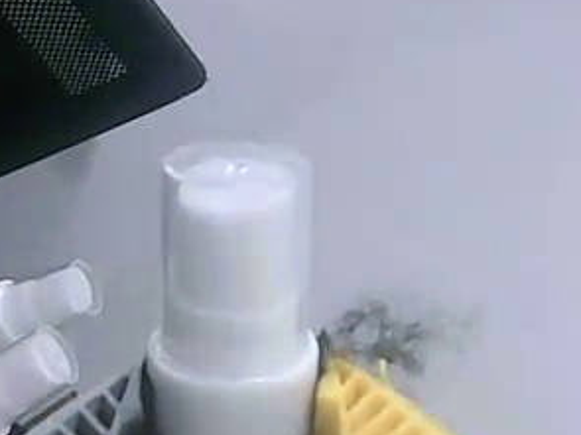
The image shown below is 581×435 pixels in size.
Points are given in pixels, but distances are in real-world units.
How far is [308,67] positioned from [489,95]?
24.8cm

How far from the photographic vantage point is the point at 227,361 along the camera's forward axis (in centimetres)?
11.0

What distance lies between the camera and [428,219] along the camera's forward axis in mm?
1025

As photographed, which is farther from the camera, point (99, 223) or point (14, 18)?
point (99, 223)

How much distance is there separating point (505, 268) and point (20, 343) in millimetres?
792

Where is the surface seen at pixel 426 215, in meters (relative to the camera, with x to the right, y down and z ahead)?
(0.156, -0.002, 1.029)

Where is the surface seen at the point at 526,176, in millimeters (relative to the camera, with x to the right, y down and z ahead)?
(256, -45, 974)

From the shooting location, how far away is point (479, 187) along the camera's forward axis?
1002mm

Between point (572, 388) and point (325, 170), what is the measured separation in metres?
0.42

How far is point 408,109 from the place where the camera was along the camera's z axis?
1.10 m

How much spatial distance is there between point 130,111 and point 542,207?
0.55 metres

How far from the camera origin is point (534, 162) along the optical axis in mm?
973

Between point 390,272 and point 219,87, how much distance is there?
33.8 centimetres

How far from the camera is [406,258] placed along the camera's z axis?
3.362 feet

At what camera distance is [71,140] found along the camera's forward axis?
0.55 meters

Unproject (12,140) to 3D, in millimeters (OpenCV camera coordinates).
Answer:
(-172, -48, 554)

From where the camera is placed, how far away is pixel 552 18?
1014mm

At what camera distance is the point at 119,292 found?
1.43 metres

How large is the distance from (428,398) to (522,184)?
9.97 inches
